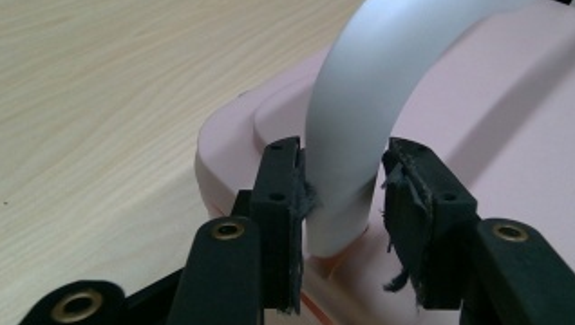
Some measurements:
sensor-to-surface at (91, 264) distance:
269 mm
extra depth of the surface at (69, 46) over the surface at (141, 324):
298 mm
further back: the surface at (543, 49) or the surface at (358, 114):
The surface at (543, 49)
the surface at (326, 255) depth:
100 mm
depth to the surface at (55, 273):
264 mm
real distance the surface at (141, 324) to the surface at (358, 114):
54 mm
